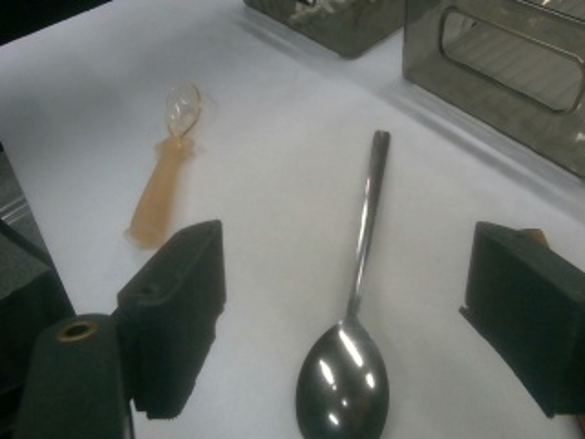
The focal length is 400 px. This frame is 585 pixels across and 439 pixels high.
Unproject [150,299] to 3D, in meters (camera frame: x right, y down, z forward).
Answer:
(-0.024, 0.013, 0.068)

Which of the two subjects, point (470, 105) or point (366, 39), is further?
point (366, 39)

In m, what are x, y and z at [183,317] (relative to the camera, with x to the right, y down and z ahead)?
(-0.020, 0.018, 0.075)

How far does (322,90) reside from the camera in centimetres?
28.4

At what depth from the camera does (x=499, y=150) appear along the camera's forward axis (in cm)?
22.6

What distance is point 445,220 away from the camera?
0.671 ft

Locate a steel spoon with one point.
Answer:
[362, 240]

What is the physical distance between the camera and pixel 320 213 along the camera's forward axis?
22.1 centimetres

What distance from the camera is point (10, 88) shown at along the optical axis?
350mm

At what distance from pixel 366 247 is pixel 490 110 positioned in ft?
0.37

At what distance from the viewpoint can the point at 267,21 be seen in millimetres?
352

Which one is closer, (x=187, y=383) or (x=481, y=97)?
(x=187, y=383)

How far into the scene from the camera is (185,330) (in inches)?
2.97

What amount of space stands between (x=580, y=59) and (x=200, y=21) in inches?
12.37

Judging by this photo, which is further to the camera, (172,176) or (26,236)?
(26,236)

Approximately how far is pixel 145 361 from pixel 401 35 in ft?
1.03

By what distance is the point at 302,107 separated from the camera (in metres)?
0.28

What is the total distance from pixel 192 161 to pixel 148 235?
0.209ft
